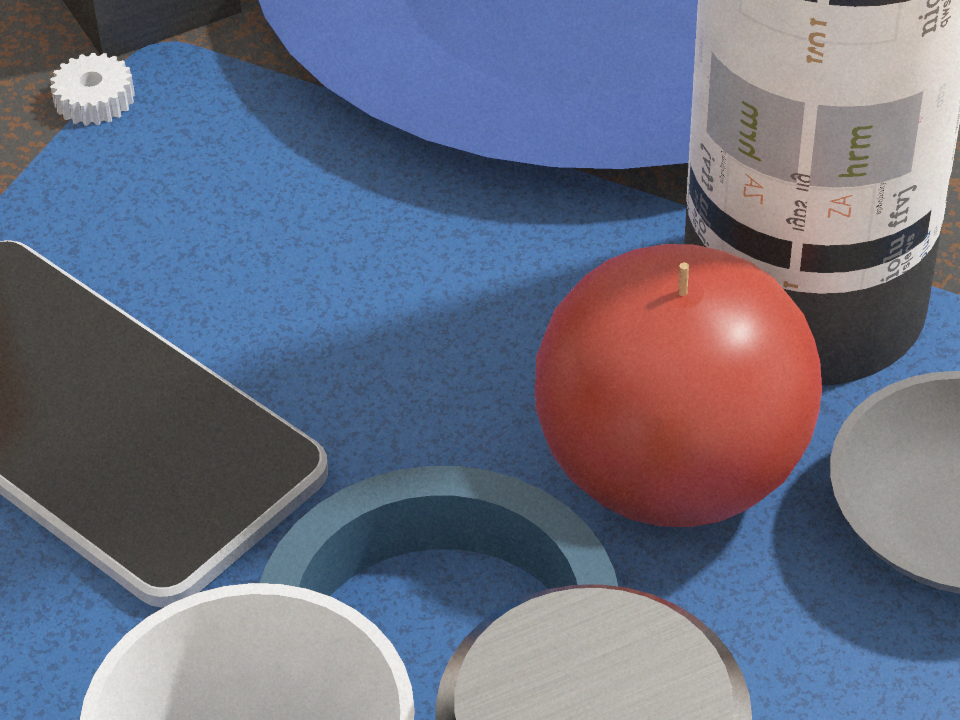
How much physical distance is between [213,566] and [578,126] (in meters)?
0.205

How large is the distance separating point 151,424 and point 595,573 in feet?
0.479

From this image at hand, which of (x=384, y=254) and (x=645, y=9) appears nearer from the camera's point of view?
(x=384, y=254)

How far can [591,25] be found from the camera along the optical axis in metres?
0.829

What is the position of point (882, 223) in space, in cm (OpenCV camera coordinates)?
(11.3, -3.8, 67.3)

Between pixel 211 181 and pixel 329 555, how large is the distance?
0.176m

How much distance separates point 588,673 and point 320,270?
0.281m

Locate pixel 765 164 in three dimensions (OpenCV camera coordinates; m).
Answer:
(0.079, -0.054, 0.660)

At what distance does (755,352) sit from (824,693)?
94 millimetres

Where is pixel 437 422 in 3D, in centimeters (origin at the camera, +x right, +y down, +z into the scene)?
(-1.3, 1.9, 71.3)

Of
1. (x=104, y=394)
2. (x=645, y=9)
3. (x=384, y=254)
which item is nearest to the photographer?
(x=104, y=394)

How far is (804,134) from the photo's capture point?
0.647m

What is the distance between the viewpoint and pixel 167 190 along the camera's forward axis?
2.569ft

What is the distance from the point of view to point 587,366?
0.642 metres

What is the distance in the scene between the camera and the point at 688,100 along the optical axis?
79.6cm

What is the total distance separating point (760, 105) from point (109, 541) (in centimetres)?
21.8

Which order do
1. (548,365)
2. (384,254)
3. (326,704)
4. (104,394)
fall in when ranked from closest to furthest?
(326,704)
(548,365)
(104,394)
(384,254)

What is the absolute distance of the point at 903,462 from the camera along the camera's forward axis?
692 mm

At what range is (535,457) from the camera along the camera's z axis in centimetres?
70.3

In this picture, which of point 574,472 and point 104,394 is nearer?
point 574,472

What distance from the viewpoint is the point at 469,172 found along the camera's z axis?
2.578 feet

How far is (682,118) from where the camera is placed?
2.573 feet
